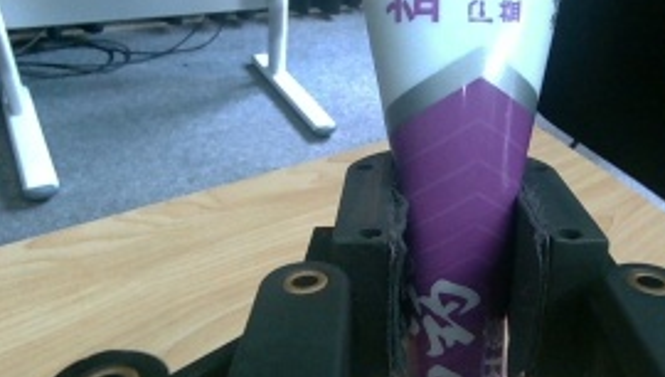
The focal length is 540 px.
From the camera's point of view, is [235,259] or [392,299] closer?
[392,299]

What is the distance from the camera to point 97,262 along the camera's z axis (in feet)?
1.226

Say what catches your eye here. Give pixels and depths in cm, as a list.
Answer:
- tube (464, 134): 8.3 cm

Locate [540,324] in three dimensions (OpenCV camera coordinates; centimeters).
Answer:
(3.1, 2.0, 7.7)

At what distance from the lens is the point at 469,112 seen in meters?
0.082

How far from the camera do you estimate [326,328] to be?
64 millimetres

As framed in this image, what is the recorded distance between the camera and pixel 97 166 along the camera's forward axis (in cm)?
144.6

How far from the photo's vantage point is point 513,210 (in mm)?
87

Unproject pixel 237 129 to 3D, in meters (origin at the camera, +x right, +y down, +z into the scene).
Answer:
(-0.278, -0.177, 1.645)

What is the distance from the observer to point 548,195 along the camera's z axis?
8.6cm

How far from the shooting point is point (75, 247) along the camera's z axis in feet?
1.256

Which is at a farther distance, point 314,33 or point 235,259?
point 314,33

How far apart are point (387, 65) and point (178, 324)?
0.292 metres

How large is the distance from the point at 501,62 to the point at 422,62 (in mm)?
12

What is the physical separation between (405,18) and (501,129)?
0.023 m

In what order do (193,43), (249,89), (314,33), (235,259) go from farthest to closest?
(314,33) > (193,43) > (249,89) > (235,259)

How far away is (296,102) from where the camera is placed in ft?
5.589
